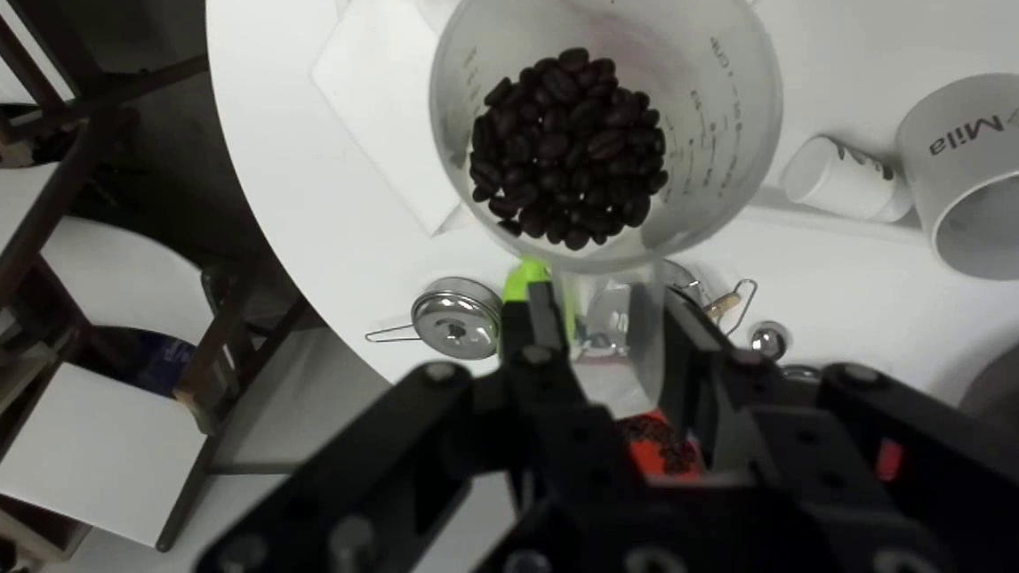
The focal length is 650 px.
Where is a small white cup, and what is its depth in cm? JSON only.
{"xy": [970, 133], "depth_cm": 36.0}
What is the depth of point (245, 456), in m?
1.379
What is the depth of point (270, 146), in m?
0.588
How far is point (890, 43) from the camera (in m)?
0.395
